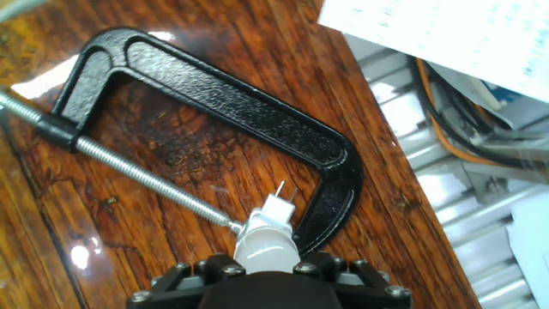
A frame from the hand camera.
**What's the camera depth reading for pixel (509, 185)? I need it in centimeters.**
39.0

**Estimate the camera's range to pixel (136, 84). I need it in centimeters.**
38.3

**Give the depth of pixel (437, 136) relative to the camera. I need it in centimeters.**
38.8

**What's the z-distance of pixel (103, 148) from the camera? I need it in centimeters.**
36.7

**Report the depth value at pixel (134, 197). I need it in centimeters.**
38.5

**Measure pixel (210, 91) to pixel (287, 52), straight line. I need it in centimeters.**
8.5

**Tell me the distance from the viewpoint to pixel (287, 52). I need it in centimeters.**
38.4

